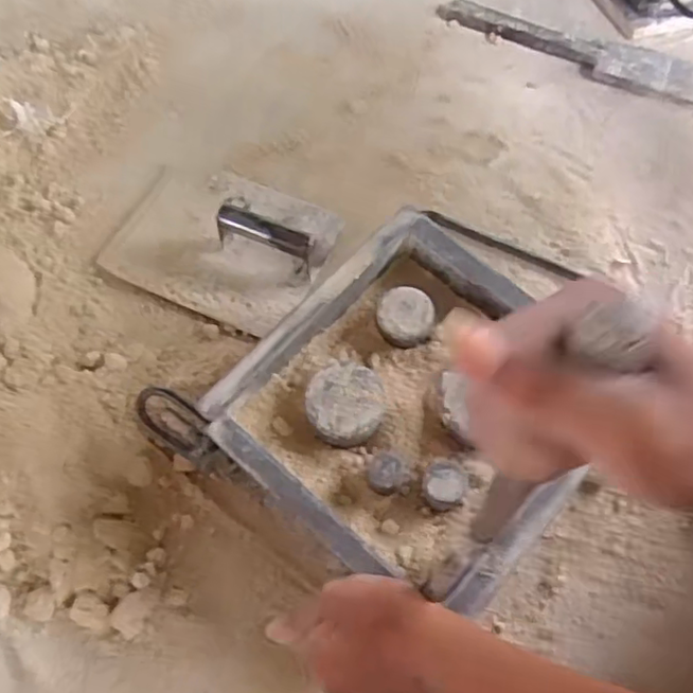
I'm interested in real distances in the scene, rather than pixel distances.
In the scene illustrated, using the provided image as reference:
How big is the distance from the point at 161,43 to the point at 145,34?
0.022 m

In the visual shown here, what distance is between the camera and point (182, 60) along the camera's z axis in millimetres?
790

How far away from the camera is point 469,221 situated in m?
0.714

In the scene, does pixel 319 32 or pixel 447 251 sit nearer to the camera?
pixel 447 251

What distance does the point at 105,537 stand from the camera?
538 mm

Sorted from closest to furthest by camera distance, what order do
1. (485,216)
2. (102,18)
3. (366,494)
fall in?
1. (366,494)
2. (485,216)
3. (102,18)

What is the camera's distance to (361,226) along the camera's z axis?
2.315 feet

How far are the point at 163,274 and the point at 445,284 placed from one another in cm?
27.7

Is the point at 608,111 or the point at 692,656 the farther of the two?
the point at 608,111

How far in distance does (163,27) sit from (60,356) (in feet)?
1.465

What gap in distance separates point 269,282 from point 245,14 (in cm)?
38.6

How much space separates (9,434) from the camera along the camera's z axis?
540 mm

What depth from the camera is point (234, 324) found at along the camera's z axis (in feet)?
2.095

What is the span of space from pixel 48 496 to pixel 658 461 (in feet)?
1.560

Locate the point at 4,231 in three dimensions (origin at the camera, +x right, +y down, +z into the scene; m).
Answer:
(-0.332, -0.112, 0.657)

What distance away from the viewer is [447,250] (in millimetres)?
538

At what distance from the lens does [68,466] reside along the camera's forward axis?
0.554 meters

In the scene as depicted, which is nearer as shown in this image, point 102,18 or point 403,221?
point 403,221

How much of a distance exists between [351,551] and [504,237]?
1.297ft

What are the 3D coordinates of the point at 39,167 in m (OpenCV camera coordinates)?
(-0.324, -0.189, 0.714)

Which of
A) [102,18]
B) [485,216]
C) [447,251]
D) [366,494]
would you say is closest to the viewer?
[366,494]

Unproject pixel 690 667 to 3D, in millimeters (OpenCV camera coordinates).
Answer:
(273, 254, 537)

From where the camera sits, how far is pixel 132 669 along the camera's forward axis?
0.510 metres
